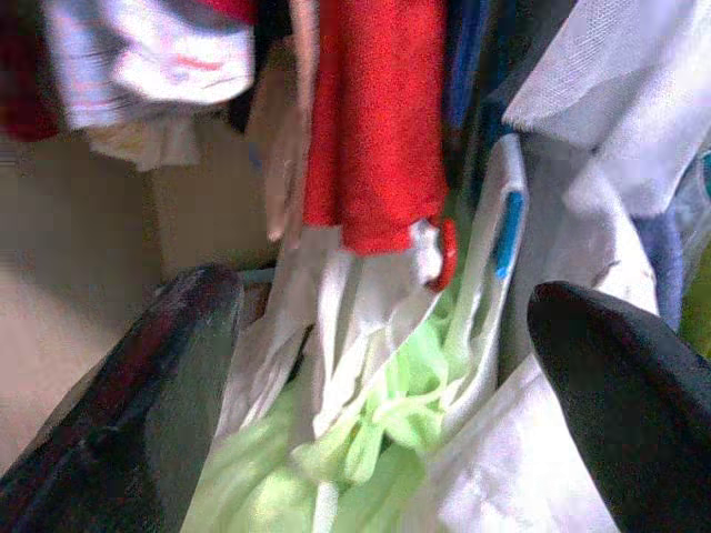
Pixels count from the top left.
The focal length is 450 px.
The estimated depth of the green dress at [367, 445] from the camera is 0.267 meters.
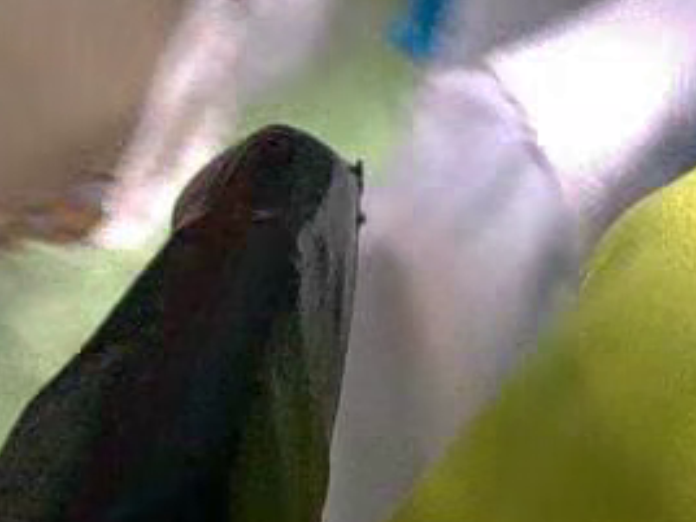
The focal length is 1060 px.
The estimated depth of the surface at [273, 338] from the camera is 0.072 meters.
